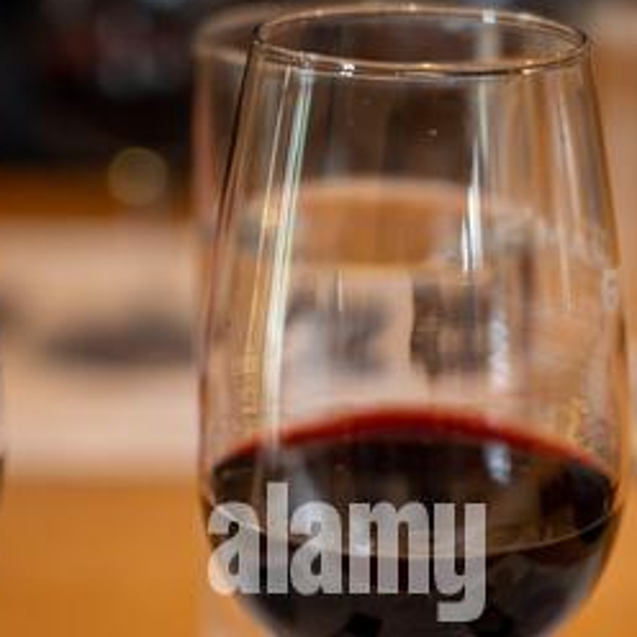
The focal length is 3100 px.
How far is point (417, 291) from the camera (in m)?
0.457
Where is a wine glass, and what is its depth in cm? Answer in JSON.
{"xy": [409, 466], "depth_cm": 46.5}
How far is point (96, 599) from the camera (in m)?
0.625
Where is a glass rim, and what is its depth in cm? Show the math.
Pixel: (422, 70)
Edge pixels: (253, 39), (589, 44)
Apparent span = √((589 − 253)² + (44 − 39)²) = 336 px
True span ≈ 5.0 cm
Distance = focal length × true span ÷ apparent span = 3100 × 5.0 ÷ 336 = 46.1 cm
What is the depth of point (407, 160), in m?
0.462
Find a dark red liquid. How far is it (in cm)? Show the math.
Pixel: (432, 471)
Edge pixels: (206, 507), (607, 543)
Apparent span = √((607 − 206)² + (543 − 507)²) = 403 px
True span ≈ 6.0 cm
Distance = focal length × true span ÷ apparent span = 3100 × 6.0 ÷ 403 = 46.2 cm
